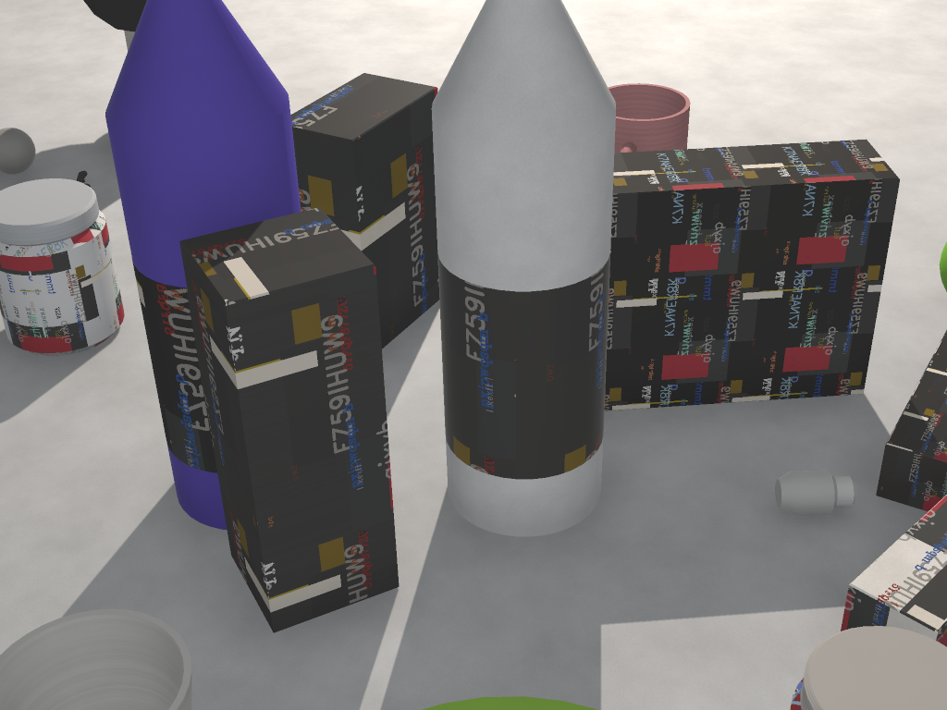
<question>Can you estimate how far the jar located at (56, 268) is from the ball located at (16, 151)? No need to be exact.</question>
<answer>around 31 centimetres</answer>
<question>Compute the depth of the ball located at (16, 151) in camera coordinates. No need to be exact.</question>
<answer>around 110 centimetres</answer>
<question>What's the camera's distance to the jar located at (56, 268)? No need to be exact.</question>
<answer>around 83 centimetres</answer>
